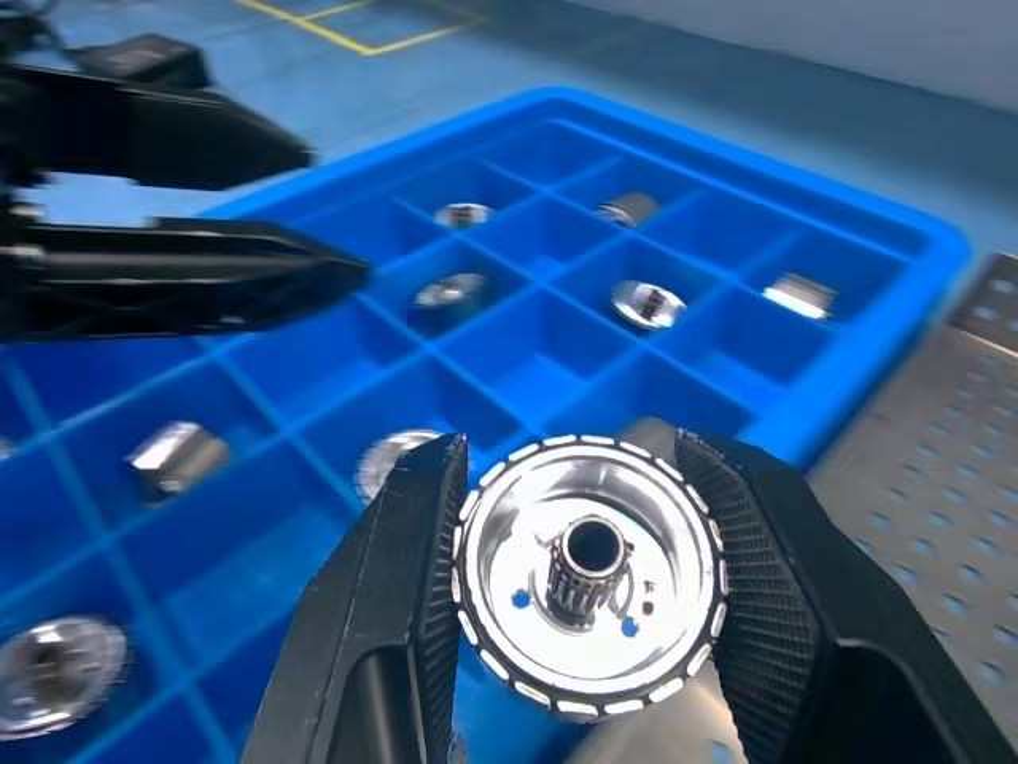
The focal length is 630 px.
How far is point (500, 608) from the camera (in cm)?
8.4
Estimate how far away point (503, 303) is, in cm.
25.2
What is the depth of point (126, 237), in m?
0.127
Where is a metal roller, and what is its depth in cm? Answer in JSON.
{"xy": [586, 569], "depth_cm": 8.3}
